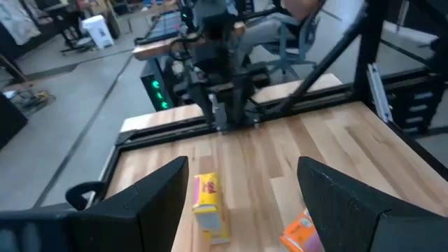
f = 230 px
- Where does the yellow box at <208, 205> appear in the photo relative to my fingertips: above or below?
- The yellow box at <208, 205> appears below the fingertips in the photo.
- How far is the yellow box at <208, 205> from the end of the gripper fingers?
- The gap is 26.0 centimeters.
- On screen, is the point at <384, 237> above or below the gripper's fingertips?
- The point at <384, 237> appears below the gripper's fingertips in the picture.
